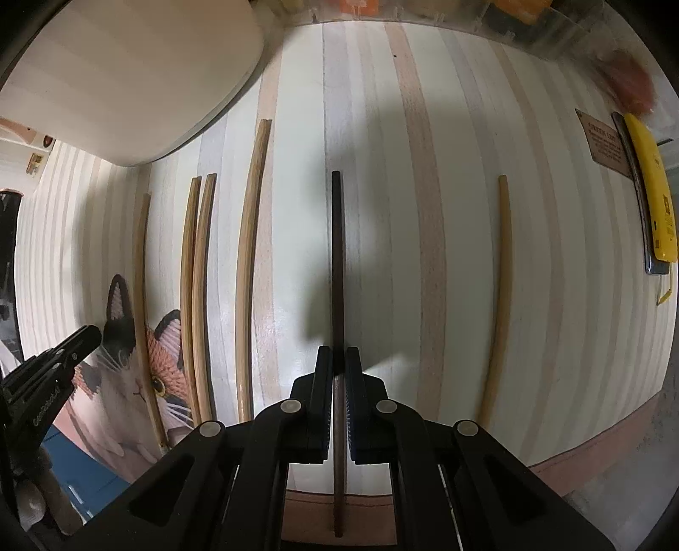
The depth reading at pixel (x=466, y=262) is 124 millimetres.
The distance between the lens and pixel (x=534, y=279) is 119 millimetres.
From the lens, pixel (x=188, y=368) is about 140 millimetres away.
